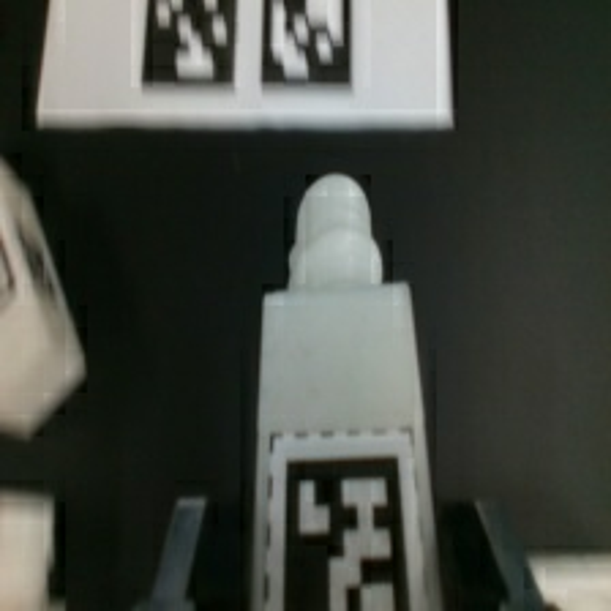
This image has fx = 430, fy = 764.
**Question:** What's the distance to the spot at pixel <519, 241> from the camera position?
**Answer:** 21.9 centimeters.

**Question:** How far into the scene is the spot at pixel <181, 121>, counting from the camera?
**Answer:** 22.5 centimeters.

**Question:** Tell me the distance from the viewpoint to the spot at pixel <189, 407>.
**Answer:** 20.5 centimeters.

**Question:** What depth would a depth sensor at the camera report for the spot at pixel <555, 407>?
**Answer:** 20.7 centimeters.

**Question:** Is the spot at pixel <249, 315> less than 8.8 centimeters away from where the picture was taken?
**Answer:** No.

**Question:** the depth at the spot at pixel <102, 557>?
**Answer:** 19.5 centimeters.

